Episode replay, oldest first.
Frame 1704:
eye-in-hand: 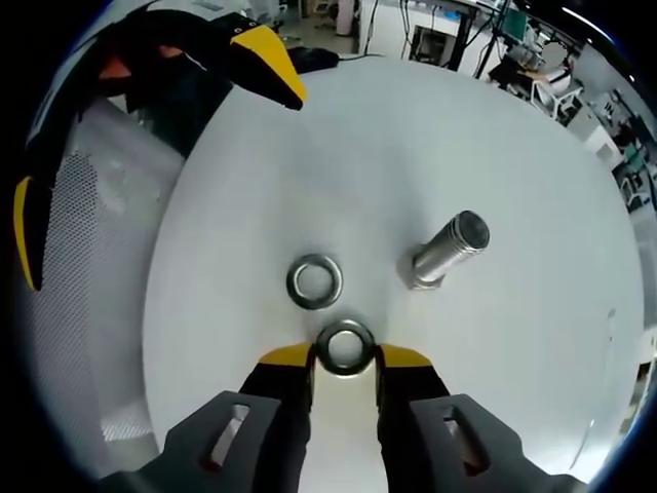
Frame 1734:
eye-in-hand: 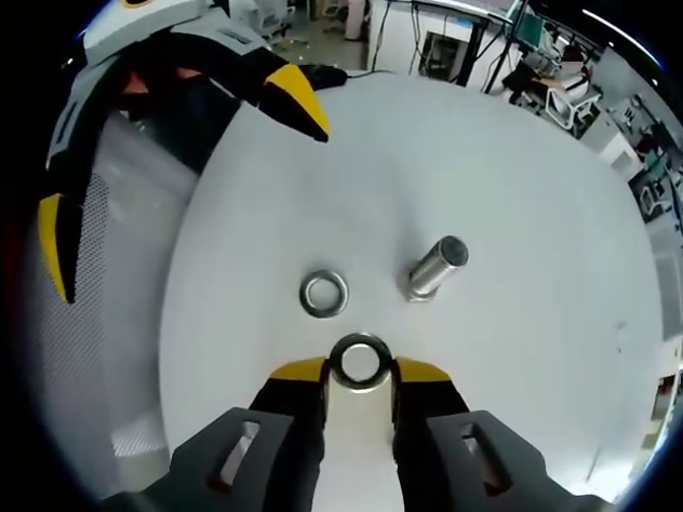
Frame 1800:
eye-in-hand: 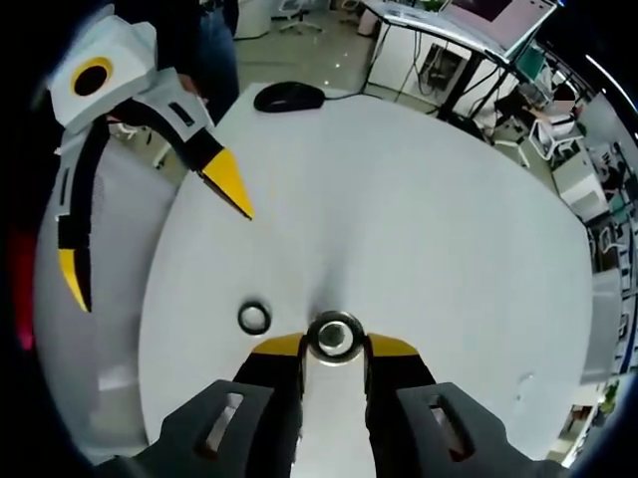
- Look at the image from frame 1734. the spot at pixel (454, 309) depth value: 0.158 m
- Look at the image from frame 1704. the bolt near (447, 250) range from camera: 0.088 m
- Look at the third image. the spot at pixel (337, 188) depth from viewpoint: 0.242 m
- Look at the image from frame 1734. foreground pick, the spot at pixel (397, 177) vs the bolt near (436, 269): The bolt near (436, 269)
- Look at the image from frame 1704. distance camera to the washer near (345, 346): 0.123 m
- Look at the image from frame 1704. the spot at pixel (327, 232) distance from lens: 0.148 m
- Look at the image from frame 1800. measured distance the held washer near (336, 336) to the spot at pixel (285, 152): 0.224 m
